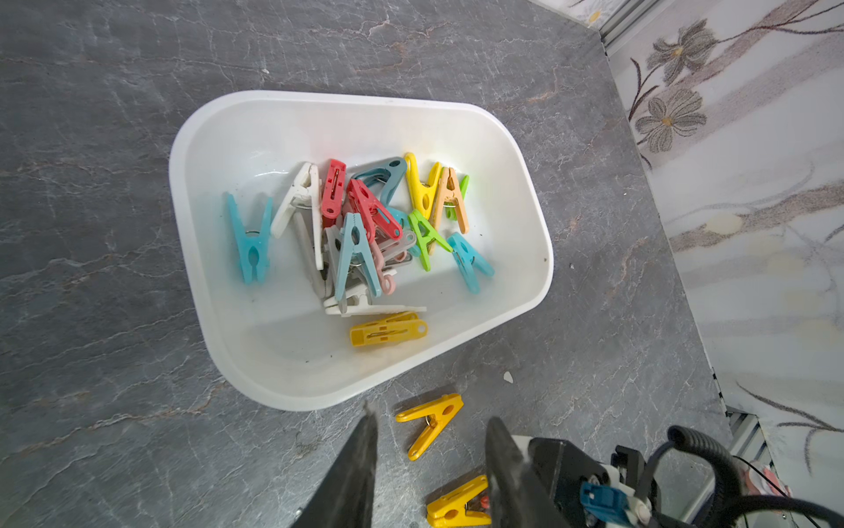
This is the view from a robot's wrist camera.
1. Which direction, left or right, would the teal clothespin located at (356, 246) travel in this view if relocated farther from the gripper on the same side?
left
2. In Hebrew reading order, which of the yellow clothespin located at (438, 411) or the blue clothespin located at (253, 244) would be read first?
the yellow clothespin
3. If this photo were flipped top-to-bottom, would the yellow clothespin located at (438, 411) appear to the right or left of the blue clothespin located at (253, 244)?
right
